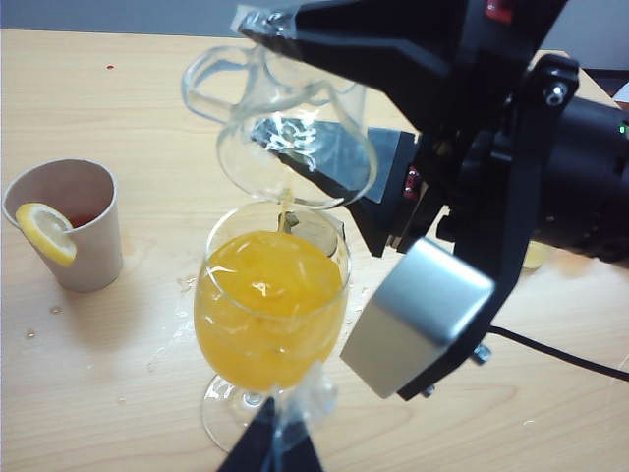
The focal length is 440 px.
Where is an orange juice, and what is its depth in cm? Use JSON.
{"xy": [271, 320], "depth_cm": 19.3}
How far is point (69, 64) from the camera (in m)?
0.570
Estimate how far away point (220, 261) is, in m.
0.218
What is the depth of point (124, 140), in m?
0.504
